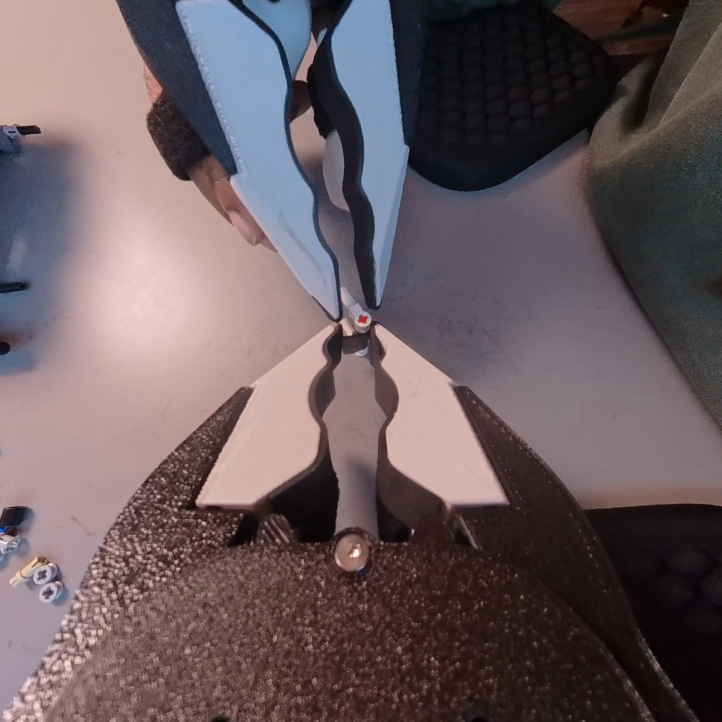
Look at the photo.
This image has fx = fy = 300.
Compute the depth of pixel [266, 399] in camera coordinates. About 9.1 centimeters from the camera.
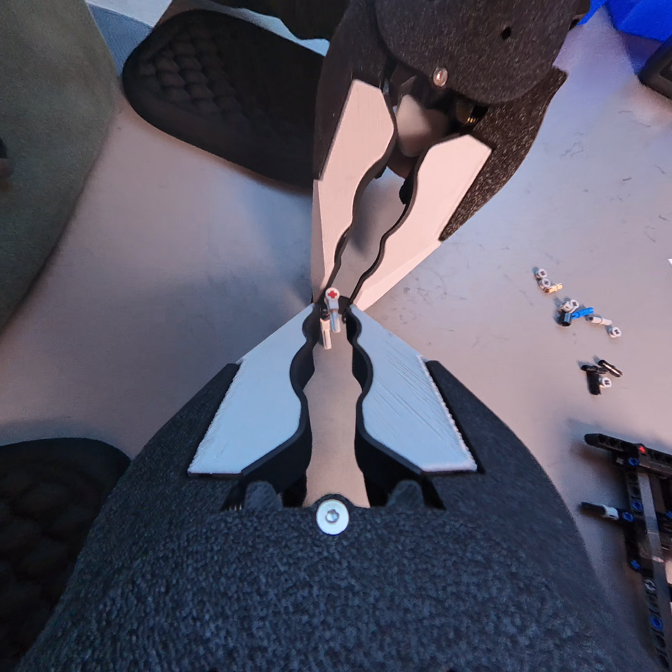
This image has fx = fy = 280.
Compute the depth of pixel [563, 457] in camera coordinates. About 18.9 centimeters from the camera.
